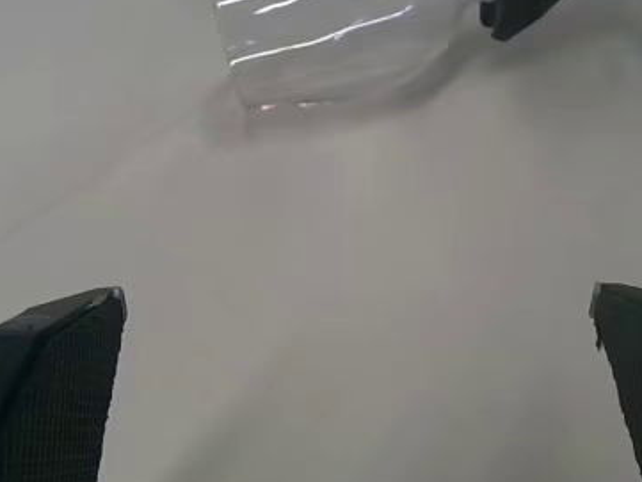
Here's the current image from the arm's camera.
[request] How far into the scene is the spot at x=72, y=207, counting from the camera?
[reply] 26.1 centimeters
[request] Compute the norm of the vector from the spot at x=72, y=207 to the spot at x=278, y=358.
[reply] 11.6 centimeters
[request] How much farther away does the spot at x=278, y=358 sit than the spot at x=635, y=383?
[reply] 10.1 centimeters
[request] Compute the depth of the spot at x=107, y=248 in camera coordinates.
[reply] 24.1 centimeters
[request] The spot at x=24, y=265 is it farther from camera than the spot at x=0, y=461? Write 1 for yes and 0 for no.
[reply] 1
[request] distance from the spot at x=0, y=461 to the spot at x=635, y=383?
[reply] 7.6 centimeters
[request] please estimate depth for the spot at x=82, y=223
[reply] 25.3 centimeters
